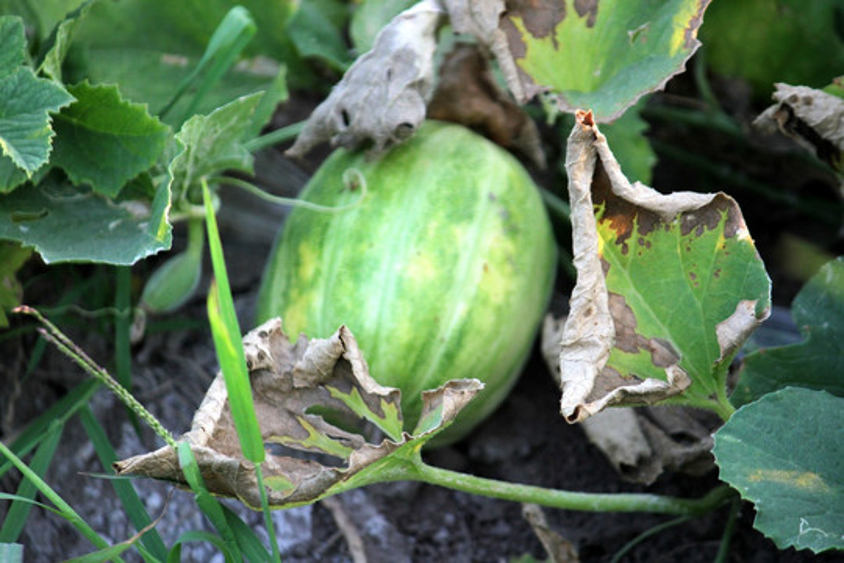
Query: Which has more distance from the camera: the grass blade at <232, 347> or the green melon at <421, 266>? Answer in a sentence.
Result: The green melon lies farther out.
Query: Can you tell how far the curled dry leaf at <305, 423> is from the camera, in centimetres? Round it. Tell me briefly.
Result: About 66 cm from the camera.
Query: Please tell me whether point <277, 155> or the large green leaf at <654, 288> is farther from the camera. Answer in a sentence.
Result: Point <277, 155> is the more distant one.
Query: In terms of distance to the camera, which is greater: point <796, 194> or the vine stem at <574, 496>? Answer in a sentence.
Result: Point <796, 194> is the more distant one.
